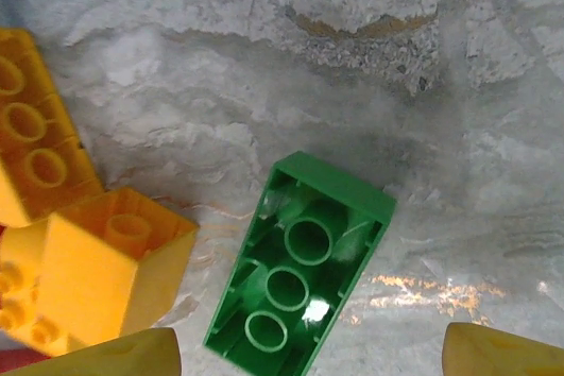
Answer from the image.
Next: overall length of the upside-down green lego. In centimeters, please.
6.6
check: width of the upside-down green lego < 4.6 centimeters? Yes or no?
yes
